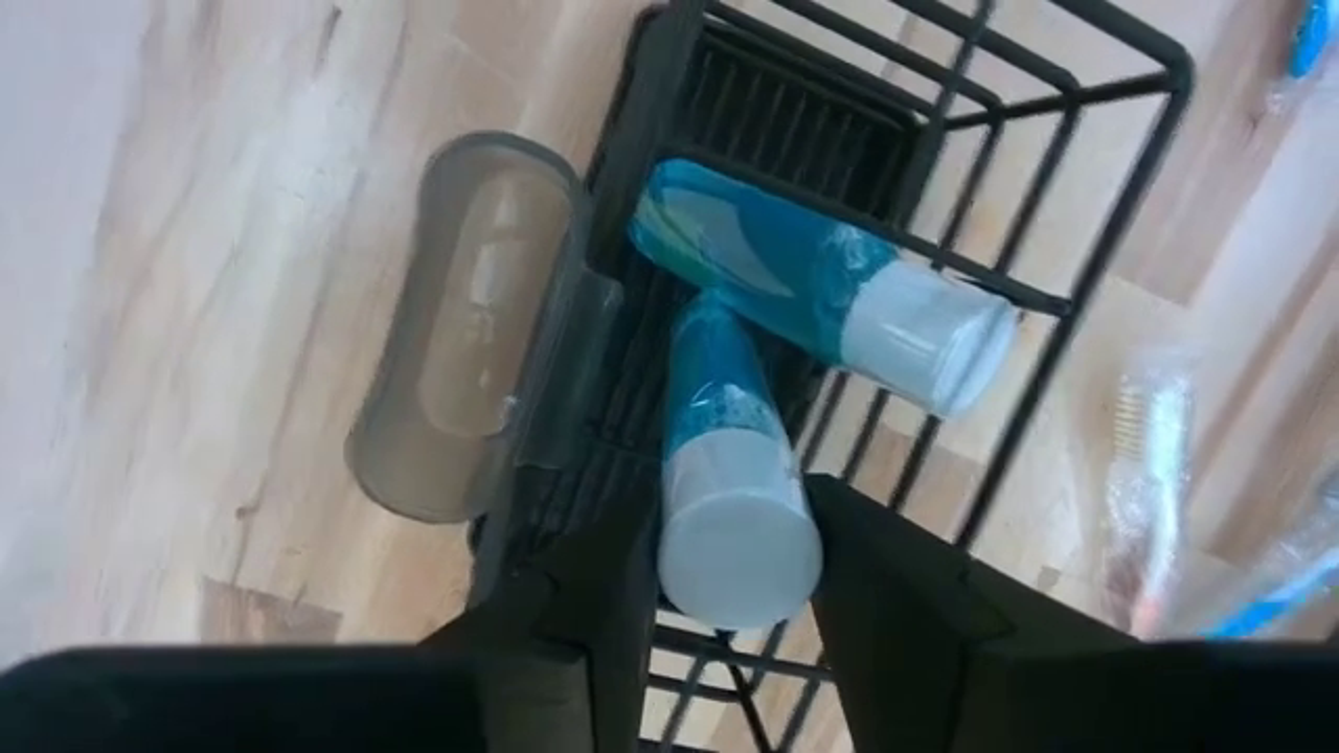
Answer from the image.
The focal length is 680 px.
the white cap seen at 741,544 span across (m):
0.020
the white cap seen at 741,544 depth (from camera) (m):
0.088
